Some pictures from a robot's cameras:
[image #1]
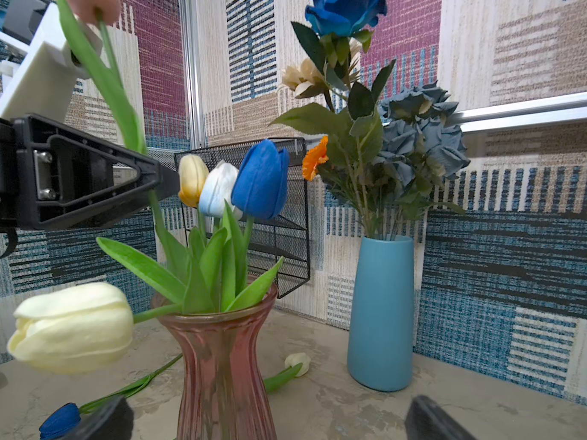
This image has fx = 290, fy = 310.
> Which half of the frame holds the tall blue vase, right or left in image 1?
Right
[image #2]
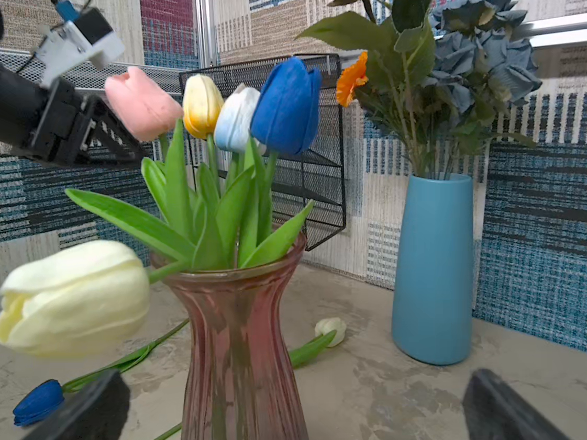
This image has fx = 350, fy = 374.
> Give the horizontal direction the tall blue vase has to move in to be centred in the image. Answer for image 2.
Left
